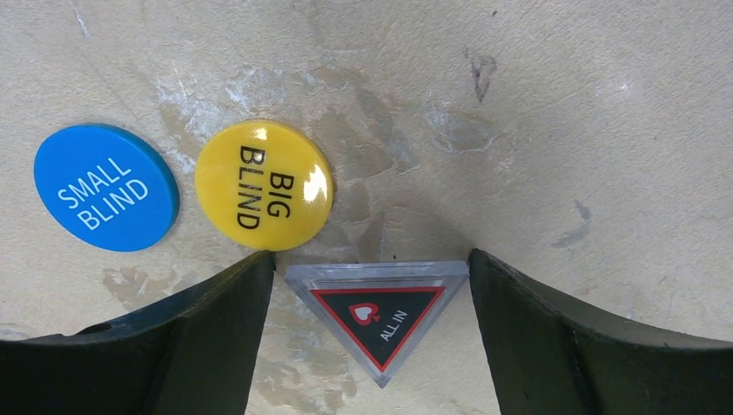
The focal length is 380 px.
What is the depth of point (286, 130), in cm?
12.8
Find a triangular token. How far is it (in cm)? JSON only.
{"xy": [378, 302], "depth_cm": 15.0}
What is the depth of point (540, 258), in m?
0.150
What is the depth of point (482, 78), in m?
0.121
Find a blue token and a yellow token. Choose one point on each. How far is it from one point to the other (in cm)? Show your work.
Blue token: pixel (105, 181), depth ~ 13.5 cm
Yellow token: pixel (263, 172), depth ~ 13.2 cm
Offset in the image plane ~ 5.8 cm
Depth offset = 13.5 - 13.2 = 0.3 cm
Distance = sqrt(offset in the image plane**2 + depth offset**2) = sqrt(5.8**2 + 0.3**2) = 5.8 cm
